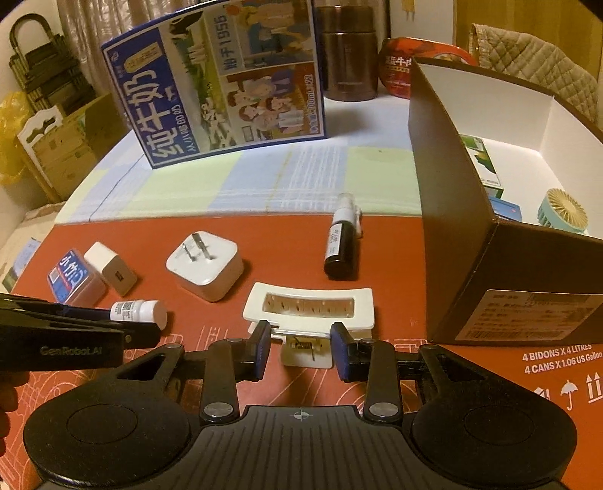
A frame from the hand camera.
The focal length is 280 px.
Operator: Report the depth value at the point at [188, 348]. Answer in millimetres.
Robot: The point at [188, 348] sits about 201 mm away.
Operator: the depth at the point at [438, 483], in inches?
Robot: About 1.3 in.
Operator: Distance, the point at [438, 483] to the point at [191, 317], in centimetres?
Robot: Close to 21.8 cm.
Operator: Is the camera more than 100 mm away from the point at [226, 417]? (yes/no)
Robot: no
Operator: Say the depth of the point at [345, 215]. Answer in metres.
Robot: I'd estimate 0.245 m.
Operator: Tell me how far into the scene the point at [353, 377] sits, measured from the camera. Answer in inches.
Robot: Estimated at 3.7 in.
